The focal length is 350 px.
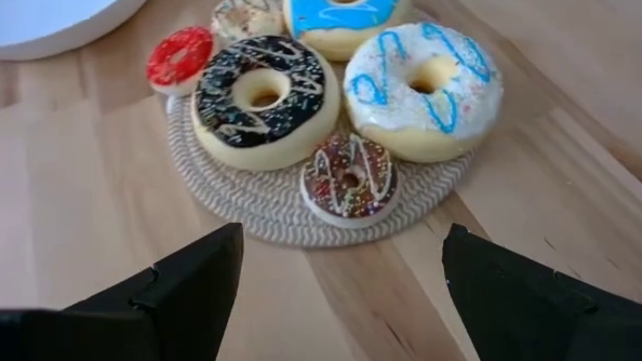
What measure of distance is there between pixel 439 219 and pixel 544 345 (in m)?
0.115

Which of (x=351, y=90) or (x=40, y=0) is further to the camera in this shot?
(x=40, y=0)

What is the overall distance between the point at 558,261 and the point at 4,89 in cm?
37.1

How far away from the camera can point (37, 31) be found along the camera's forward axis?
0.908ft

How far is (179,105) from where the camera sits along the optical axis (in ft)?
0.711

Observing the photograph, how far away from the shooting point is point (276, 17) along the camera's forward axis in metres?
0.219

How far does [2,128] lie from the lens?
0.769 ft

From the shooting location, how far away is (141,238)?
18.7 centimetres

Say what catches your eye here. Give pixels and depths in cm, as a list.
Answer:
- woven mat [251, 214]: 18.2 cm
- pale donut [244, 16]: 22.0 cm
- blue donut [342, 5]: 20.4 cm
- red donut [179, 54]: 21.0 cm
- chocolate donut [258, 97]: 18.9 cm
- brown sprinkled donut [347, 177]: 16.5 cm

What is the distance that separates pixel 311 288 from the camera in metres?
0.168

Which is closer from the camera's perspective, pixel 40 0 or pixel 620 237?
pixel 620 237

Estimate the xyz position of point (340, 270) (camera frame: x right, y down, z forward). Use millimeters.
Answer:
(10, 44, 171)

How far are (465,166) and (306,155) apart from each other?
84 mm

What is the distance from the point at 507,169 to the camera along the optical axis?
191mm

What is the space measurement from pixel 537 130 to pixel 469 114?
0.224 ft

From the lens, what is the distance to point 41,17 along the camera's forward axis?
0.286 metres

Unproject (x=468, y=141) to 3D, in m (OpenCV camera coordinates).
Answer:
(0.069, -0.019, 0.165)

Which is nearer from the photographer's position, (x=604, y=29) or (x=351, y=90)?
(x=351, y=90)
